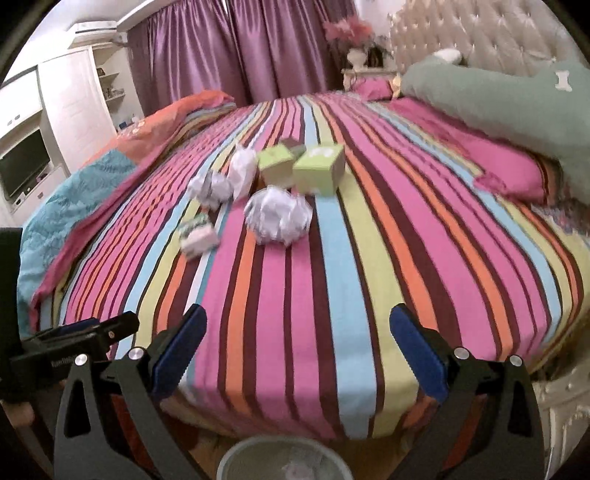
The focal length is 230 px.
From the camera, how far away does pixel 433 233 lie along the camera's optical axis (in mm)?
234

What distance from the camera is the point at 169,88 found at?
1.86 m

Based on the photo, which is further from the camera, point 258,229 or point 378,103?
point 378,103

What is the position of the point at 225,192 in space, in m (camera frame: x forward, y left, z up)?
(0.338, 0.117, 0.077)

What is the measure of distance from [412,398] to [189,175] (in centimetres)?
61.2

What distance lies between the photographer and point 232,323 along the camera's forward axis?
201mm

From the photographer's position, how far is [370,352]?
16.4cm

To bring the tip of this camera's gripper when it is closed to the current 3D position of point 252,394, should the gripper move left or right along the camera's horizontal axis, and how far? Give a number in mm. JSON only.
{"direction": "left", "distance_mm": 41}

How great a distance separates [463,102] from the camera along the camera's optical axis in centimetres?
30.7

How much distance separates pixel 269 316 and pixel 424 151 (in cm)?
43.3

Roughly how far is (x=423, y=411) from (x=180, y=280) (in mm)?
314

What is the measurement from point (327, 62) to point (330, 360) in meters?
2.63

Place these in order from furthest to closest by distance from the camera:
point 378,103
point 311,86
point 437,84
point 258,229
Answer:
point 311,86 → point 378,103 → point 437,84 → point 258,229

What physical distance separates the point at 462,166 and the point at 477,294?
0.28 metres

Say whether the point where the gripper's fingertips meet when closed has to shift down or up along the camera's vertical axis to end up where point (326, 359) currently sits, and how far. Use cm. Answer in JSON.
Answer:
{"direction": "down", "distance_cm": 6.0}

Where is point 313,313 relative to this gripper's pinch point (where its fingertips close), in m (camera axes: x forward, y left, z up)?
(0.067, -0.012, -0.028)

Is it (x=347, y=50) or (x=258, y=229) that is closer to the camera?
(x=258, y=229)

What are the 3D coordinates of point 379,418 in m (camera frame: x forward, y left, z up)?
(0.152, -0.075, -0.164)

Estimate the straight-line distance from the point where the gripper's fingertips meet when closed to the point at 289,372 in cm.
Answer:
8.1

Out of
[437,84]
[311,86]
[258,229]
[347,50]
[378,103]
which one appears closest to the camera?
[258,229]

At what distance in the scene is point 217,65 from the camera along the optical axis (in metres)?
1.76

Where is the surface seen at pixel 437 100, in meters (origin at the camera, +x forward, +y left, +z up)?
(0.392, -0.337, 0.343)

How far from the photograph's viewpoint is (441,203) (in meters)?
0.27

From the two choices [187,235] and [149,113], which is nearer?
[187,235]

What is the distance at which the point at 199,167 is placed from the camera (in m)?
0.54

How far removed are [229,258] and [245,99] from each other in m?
2.59

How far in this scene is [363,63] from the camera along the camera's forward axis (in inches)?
59.62
